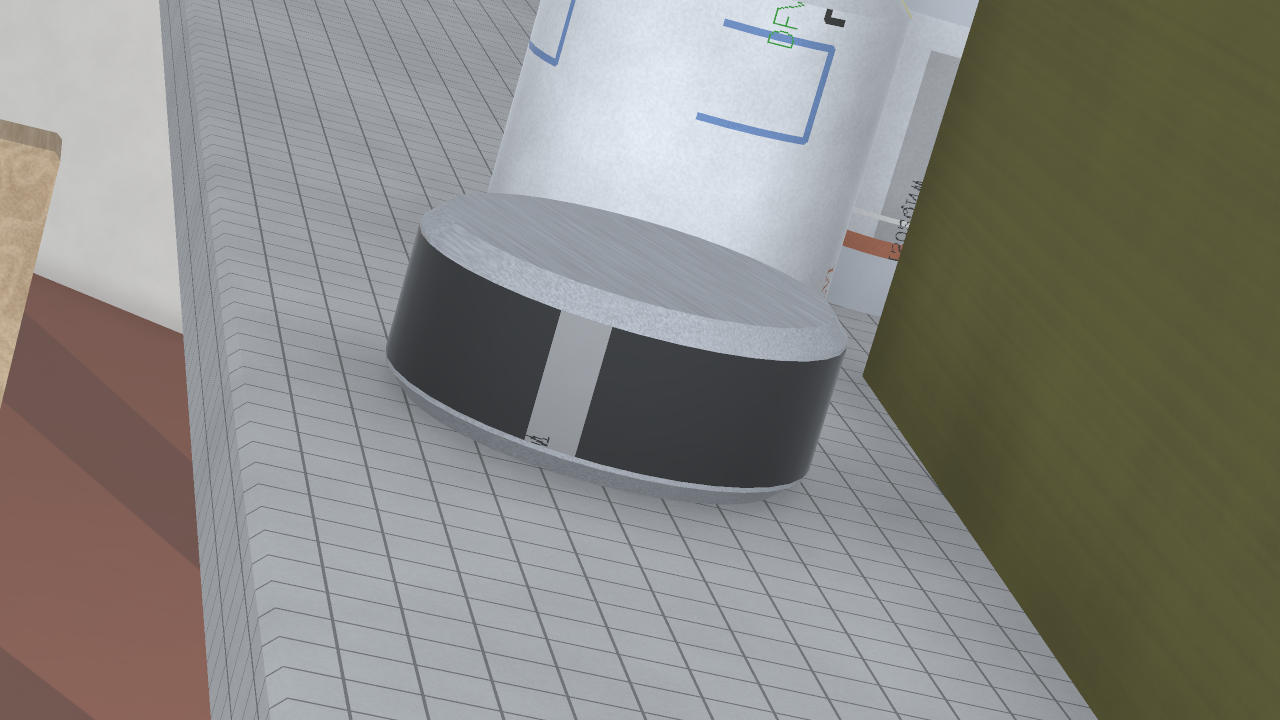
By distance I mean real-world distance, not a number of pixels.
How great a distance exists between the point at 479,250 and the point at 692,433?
0.169 ft

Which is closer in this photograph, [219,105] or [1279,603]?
[1279,603]

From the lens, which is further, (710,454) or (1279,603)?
(710,454)

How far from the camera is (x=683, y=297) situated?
1.844 feet

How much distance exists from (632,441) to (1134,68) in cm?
11.7

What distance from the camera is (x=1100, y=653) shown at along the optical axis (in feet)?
1.681

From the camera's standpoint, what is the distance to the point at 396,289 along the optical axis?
659mm

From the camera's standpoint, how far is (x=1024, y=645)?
53.5 centimetres

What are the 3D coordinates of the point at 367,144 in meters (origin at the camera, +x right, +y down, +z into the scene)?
(-0.072, -0.057, 0.807)

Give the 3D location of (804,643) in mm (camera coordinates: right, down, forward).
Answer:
(27, 46, 501)

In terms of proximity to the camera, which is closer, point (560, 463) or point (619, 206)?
point (560, 463)

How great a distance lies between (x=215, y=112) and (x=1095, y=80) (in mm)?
282

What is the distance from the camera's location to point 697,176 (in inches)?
26.84

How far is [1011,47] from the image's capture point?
0.651 m

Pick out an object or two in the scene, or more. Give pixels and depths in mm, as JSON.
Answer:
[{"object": "can", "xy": [614, 349], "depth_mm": 546}]

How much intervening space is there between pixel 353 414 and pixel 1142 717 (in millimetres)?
156

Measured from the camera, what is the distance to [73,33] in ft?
12.849

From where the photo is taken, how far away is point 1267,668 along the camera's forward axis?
17.50 inches
